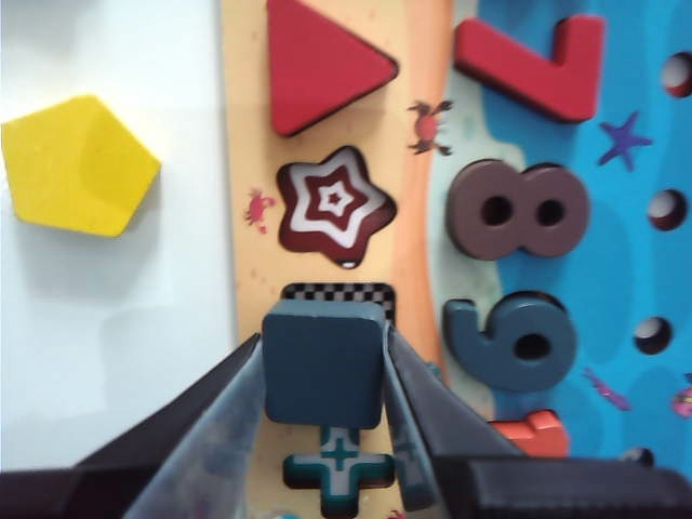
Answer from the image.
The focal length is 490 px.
[request] Let me know the depth of pixel 625,197. No need to be exact. Answer in a sentence.
[reply] The camera is 14cm from pixel 625,197.
[request] Which of pixel 165,338 or pixel 434,477 is the shorter distance from the camera? Answer in a sentence.
[reply] It looks like pixel 434,477 is nearer.
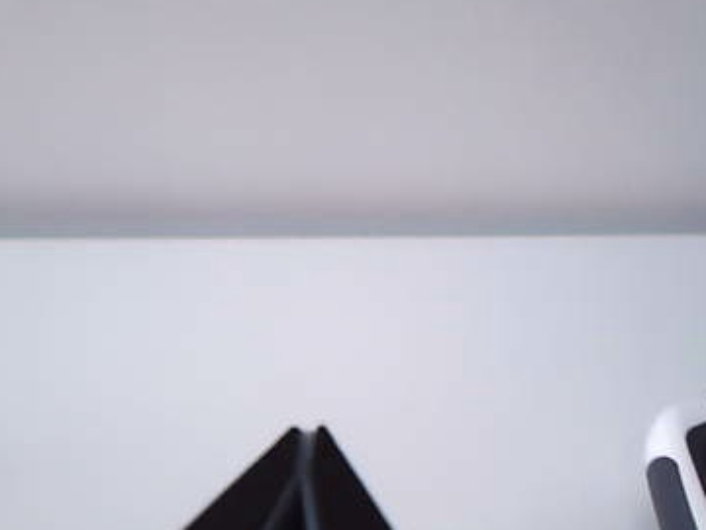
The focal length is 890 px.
[request] Let me know the depth of pixel 522,228. No need to be exact. Answer in a sentence.
[reply] The camera is 63cm from pixel 522,228.
[request] Which of pixel 222,466 or pixel 369,181 is the shorter distance from the camera? Answer in a sentence.
[reply] It looks like pixel 222,466 is nearer.
